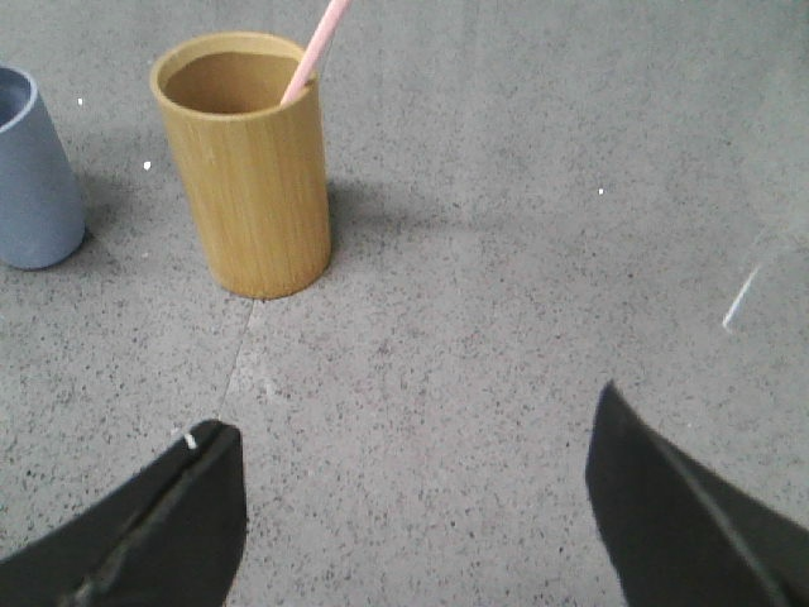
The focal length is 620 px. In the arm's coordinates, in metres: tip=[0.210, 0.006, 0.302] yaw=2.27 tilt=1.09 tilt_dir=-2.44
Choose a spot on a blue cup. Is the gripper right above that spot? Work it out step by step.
Blue cup: pixel (41, 201)
Spot straight below the gripper: below the picture
Error right in the picture ~ -0.214 m
Error up in the picture ~ 0.227 m
Picture right, in the arm's axes = (cos(yaw), sin(yaw)) = (cos(2.27), sin(2.27)) = (-0.644, 0.765)
Picture up, in the arm's axes = (-sin(yaw), cos(yaw)) = (-0.765, -0.644)
Move = error right * picture right + error up * picture up = -0.214 * (-0.644, 0.765) + 0.227 * (-0.765, -0.644) = (-0.036, -0.310) m
New position = tip + move = (0.210, 0.006) + (-0.036, -0.310) = (0.174, -0.304) m
Distance to move = sqrt((-0.036)**2 + (-0.310)**2) = 0.312 m
Lined up (within 0.02 m)? 0.312 >= 0.02, so no
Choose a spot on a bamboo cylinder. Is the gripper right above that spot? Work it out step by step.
Bamboo cylinder: pixel (248, 154)
Spot straight below the gripper: below the picture
Error right in the picture ~ -0.079 m
Error up in the picture ~ 0.198 m
Picture right, in the arm's axes = (cos(yaw), sin(yaw)) = (cos(2.27), sin(2.27)) = (-0.644, 0.765)
Picture up, in the arm's axes = (-sin(yaw), cos(yaw)) = (-0.765, -0.644)
Move = error right * picture right + error up * picture up = -0.079 * (-0.644, 0.765) + 0.198 * (-0.765, -0.644) = (-0.101, -0.188) m
New position = tip + move = (0.210, 0.006) + (-0.101, -0.188) = (0.109, -0.182) m
Distance to move = sqrt((-0.101)**2 + (-0.188)**2) = 0.213 m
Lined up (within 0.02 m)? 0.213 >= 0.02, so no
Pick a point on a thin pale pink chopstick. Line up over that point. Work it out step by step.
Thin pale pink chopstick: pixel (298, 79)
Spot straight below the gripper: below the picture
Error right in the picture ~ -0.054 m
Error up in the picture ~ 0.225 m
Picture right, in the arm's axes = (cos(yaw), sin(yaw)) = (cos(2.27), sin(2.27)) = (-0.644, 0.765)
Picture up, in the arm's axes = (-sin(yaw), cos(yaw)) = (-0.765, -0.644)
Move = error right * picture right + error up * picture up = -0.054 * (-0.644, 0.765) + 0.225 * (-0.765, -0.644) = (-0.137, -0.186) m
New position = tip + move = (0.210, 0.006) + (-0.137, -0.186) = (0.073, -0.180) m
Distance to move = sqrt((-0.137)**2 + (-0.186)**2) = 0.231 m
Lined up already (within 0.02 m)? 0.231 >= 0.02, so no
